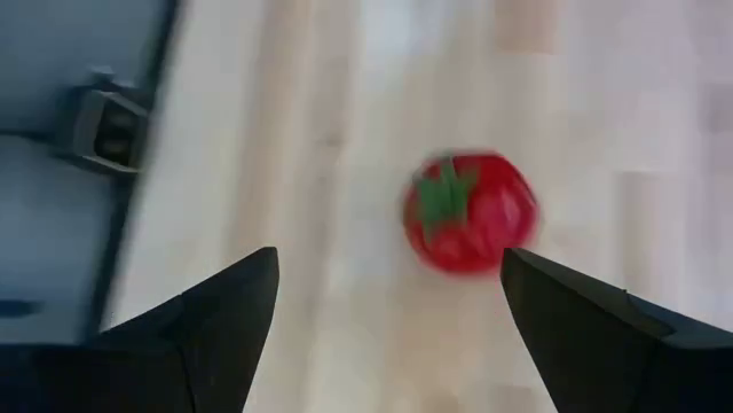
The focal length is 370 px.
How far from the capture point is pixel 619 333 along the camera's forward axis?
2.56 inches

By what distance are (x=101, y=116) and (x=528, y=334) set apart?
253 mm

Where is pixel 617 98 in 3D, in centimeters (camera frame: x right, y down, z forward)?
(16.0, -6.7, 23.5)

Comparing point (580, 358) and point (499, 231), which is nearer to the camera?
point (580, 358)

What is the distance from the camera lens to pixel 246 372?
0.278ft

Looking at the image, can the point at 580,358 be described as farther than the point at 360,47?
No

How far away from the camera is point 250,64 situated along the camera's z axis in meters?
0.267

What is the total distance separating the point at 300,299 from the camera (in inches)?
9.12

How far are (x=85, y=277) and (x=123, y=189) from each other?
6.2 cm

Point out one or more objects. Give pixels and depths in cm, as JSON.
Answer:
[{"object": "green leafy cap", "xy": [439, 197], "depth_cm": 19.8}]

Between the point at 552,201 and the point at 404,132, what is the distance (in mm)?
101

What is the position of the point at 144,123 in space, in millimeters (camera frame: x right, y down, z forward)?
(-152, -56, 256)

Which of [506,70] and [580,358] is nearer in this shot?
[580,358]

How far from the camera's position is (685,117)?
22.8 centimetres

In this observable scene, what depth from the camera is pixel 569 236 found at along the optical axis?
0.222 meters

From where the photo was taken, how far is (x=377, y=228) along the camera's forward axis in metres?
0.235

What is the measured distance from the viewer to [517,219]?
0.190 metres

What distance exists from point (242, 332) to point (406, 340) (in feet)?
0.516
